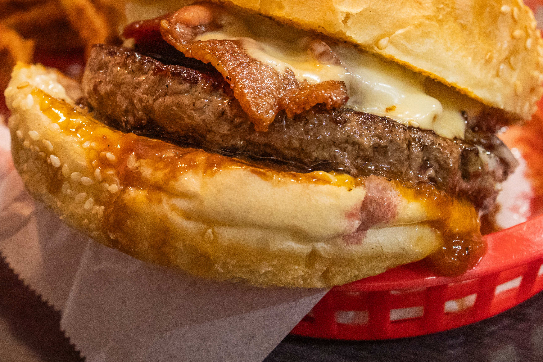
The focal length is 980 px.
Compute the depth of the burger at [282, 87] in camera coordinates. Close to 23.1 cm.
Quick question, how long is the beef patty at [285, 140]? Probably 10.4 cm.
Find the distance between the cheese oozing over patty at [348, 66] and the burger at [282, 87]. Approximately 1.9 cm.
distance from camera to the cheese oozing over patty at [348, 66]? Maybe 23.9 cm.
